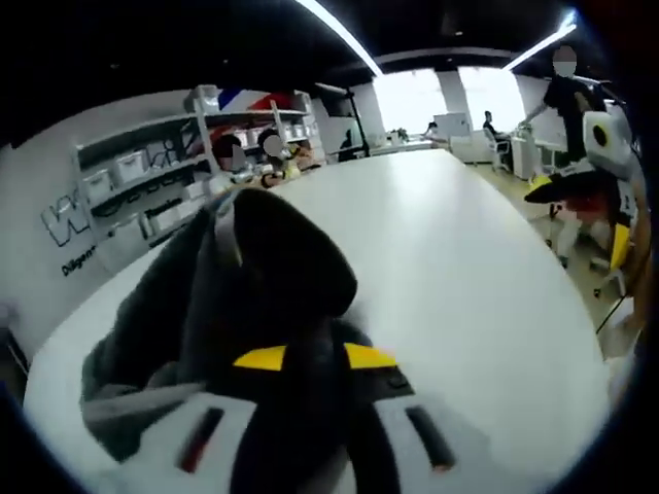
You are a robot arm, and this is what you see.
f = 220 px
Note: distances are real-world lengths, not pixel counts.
### How far are the spot at pixel 143,222 and the spot at pixel 417,309 from each other? Roughly is fine.
2.32 m

### Measure the straight-line distance from the spot at pixel 358,280 to the spot at pixel 186,114. Roughly is fine.
2.65 m

### Depth estimate for the spot at pixel 315,178, please. Roughly is fine.
1.08 m

### How far away from the viewer does the spot at pixel 143,222 sit? Roughly is fine.
1.55 m

### Does the spot at pixel 367,390 sit beyond the 0.04 m mark from the camera? True or false?
true

### Quick check: how far is the spot at pixel 315,178 from the spot at pixel 367,390? Roughly is fine.
1.09 m

### Which of the spot at pixel 417,309 and the spot at pixel 166,121 is at the front, depth-wise?
the spot at pixel 417,309

### Find the depth of the spot at pixel 358,280. Roughly is fine.
0.22 m

